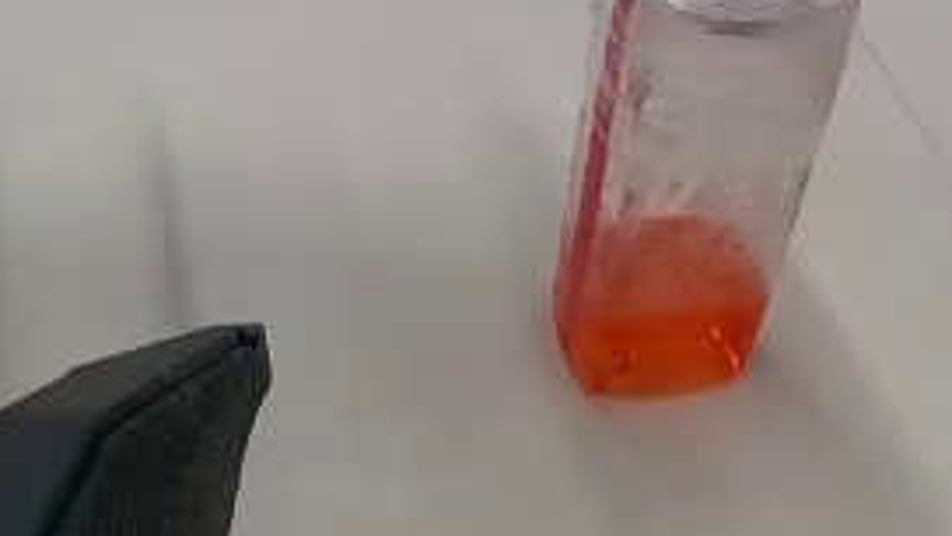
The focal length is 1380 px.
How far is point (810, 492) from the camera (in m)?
0.373
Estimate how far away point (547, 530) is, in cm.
35.0
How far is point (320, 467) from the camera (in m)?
0.352
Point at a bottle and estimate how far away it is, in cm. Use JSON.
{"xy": [719, 89], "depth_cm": 31.5}
